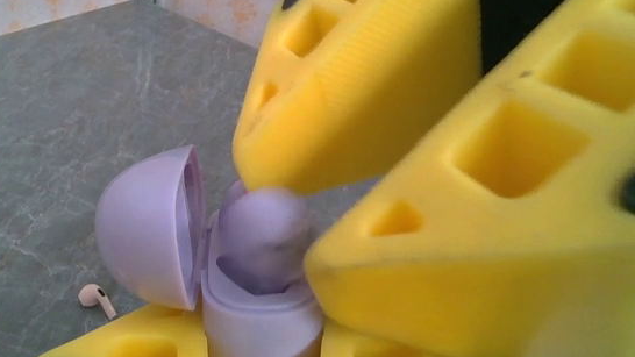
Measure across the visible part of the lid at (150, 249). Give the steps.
Actual size ≈ 2.3 cm
Opposite edges: (150, 157), (150, 301)
Size in pixels = 301 − 157 = 144 px
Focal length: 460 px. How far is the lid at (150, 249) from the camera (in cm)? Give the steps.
Distance = focal length × actual size / size in pixels = 460 × 2.3 / 144 = 7.3 cm
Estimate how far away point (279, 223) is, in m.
0.07
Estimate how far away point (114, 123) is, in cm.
52.1
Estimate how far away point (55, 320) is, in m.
0.32
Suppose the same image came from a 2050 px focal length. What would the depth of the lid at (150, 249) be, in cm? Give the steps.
Distance = focal length × actual size / size in pixels = 2050 × 2.3 / 144 = 32.7 cm
